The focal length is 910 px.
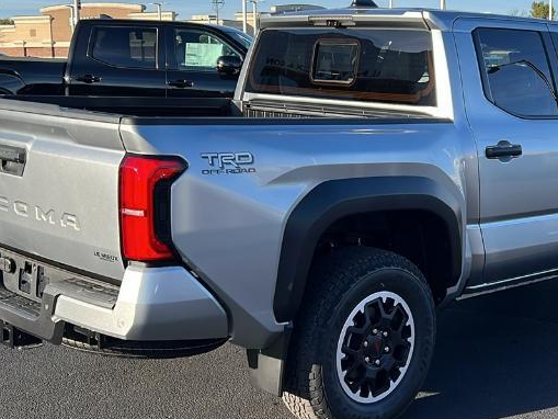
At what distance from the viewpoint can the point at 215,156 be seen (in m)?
3.41

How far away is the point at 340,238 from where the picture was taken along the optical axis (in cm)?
425

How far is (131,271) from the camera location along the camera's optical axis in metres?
3.37

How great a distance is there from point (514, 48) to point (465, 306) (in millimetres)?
2013

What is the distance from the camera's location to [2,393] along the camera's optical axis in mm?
4531

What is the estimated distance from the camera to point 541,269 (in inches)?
191

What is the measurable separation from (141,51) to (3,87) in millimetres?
1840

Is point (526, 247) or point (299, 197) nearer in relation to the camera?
point (299, 197)

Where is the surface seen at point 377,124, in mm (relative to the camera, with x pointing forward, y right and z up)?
(4011, 436, 375)

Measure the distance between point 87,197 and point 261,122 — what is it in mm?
723

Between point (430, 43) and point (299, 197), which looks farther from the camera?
point (430, 43)

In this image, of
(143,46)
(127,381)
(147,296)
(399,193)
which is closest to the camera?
(147,296)

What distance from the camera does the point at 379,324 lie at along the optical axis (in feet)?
13.3

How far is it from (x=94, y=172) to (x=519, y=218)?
2.28 m

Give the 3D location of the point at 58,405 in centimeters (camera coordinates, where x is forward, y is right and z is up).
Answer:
(438, -103, -92)

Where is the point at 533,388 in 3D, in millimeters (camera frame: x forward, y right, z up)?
(4568, 1295, -914)

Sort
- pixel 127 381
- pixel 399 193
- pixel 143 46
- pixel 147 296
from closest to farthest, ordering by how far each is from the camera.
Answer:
pixel 147 296
pixel 399 193
pixel 127 381
pixel 143 46

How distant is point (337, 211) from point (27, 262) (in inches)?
52.5

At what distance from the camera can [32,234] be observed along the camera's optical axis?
382 centimetres

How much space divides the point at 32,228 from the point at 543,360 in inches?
113

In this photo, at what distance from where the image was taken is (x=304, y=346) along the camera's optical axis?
3.79 meters

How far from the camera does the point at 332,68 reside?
5.08m

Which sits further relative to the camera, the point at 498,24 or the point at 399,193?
the point at 498,24
